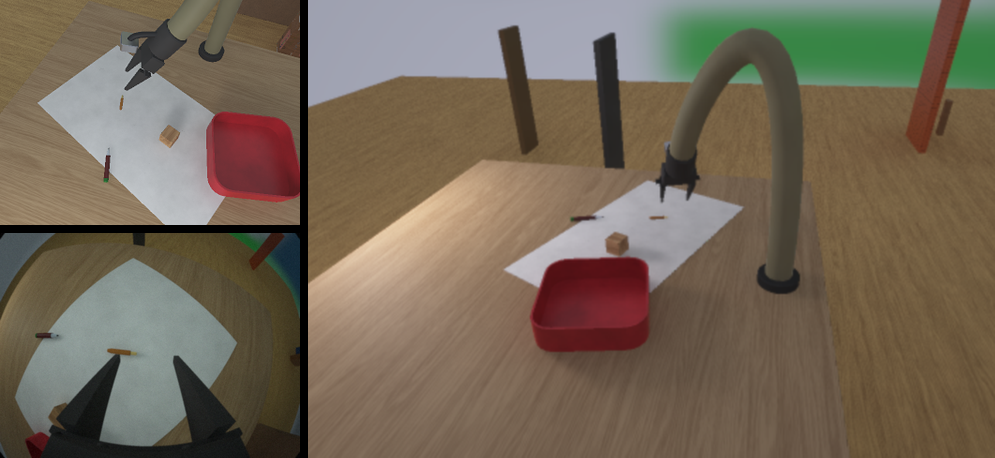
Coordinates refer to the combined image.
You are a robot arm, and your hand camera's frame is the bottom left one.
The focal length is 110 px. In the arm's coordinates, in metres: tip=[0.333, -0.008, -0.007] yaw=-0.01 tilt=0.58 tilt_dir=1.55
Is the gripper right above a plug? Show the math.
Plug: pixel (121, 351)
Spot straight below the gripper: (146, 361)
Error right in the image ≈ -0.041 m
Error up in the image ≈ 0.015 m
Image right, in the arm's axes = (cos(yaw), sin(yaw)) = (cos(-0.01), sin(-0.01)) = (1.000, -0.010)
Image up, in the arm's axes = (-sin(yaw), cos(yaw)) = (0.010, 1.000)
Move = error right * image right + error up * image up = -0.041 * (1.000, -0.010) + 0.015 * (0.010, 1.000) = (-0.041, 0.015) m
Goal = tip + move = (0.333, -0.008) + (-0.041, 0.015) = (0.292, 0.007) m
Length of the move = sqrt((-0.041)^2 + 0.015^2) = 0.044 m
Lined up (within 0.02 m)? 0.044 >= 0.02, so no
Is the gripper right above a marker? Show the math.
Marker: pixel (46, 335)
Spot straight below the gripper: (146, 361)
Error right in the image ≈ -0.229 m
Error up in the image ≈ 0.043 m
Image right, in the arm's axes = (cos(yaw), sin(yaw)) = (cos(-0.01), sin(-0.01)) = (1.000, -0.010)
Image up, in the arm's axes = (-sin(yaw), cos(yaw)) = (0.010, 1.000)
Move = error right * image right + error up * image up = -0.229 * (1.000, -0.010) + 0.043 * (0.010, 1.000) = (-0.229, 0.045) m
Goal = tip + move = (0.333, -0.008) + (-0.229, 0.045) = (0.104, 0.037) m
Length of the move = sqrt((-0.229)^2 + 0.045^2) = 0.233 m
Lined up (within 0.02 m)? 0.233 >= 0.02, so no
